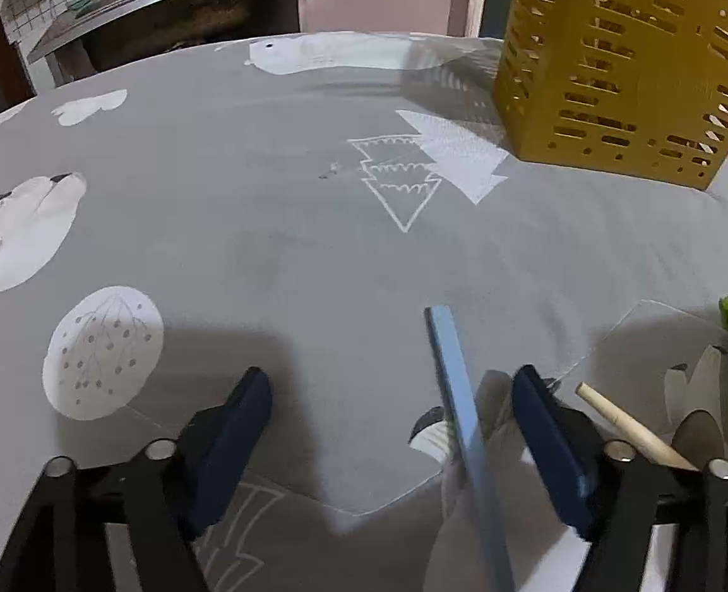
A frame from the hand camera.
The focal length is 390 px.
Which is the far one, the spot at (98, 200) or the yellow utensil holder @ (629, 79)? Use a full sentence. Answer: Seen from the camera, of the spot at (98, 200) and the yellow utensil holder @ (629, 79) the further one is the spot at (98, 200).
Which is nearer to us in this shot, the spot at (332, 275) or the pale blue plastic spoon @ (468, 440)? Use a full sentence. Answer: Measured from the camera, the closer of the spot at (332, 275) and the pale blue plastic spoon @ (468, 440) is the pale blue plastic spoon @ (468, 440).
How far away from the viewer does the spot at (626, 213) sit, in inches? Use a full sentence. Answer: The distance from the camera to the spot at (626, 213) is 6.5 inches.
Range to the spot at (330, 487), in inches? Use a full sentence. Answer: The depth of the spot at (330, 487) is 4.2 inches.
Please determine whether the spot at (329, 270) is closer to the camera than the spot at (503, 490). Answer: No
